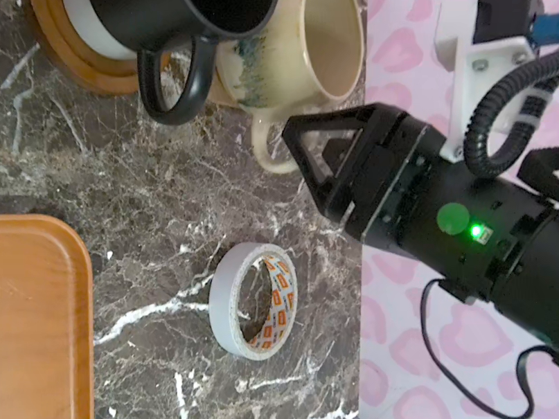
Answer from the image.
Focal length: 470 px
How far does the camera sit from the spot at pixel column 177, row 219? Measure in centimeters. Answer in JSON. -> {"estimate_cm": 34.5}
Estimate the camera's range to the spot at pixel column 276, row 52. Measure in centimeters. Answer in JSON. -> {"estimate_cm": 31.0}
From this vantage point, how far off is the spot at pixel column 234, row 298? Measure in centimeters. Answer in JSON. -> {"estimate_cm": 36.2}
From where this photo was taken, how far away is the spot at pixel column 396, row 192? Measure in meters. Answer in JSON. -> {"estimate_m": 0.258}
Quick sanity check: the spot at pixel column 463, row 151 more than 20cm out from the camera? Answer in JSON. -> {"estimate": true}
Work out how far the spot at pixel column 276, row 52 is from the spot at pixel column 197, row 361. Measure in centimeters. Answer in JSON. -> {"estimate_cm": 22.6}
